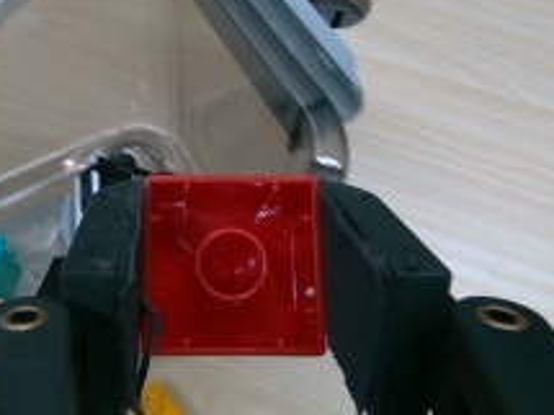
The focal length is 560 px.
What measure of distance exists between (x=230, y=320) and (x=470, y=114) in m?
0.282

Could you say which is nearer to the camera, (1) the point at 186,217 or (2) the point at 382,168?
(1) the point at 186,217

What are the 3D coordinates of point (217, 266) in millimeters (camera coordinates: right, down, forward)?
(-10, 10, 95)

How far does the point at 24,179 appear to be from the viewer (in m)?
0.296

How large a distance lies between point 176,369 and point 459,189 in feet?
0.580

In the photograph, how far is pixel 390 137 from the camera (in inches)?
12.99

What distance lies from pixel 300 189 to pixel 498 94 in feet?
0.942

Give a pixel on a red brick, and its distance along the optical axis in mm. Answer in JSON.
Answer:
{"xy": [230, 266], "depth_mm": 96}

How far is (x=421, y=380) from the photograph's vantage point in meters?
0.080

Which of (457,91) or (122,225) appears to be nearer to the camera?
(122,225)

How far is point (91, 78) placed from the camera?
0.280m

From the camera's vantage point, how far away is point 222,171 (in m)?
0.284

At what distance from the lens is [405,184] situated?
12.49 inches

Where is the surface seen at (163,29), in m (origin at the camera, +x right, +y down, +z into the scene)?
(-0.053, -0.083, 0.254)

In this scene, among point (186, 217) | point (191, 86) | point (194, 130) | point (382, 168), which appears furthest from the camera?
point (382, 168)

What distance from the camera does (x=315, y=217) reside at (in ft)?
0.320

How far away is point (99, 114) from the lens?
0.305 m

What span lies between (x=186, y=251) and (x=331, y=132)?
0.284 feet
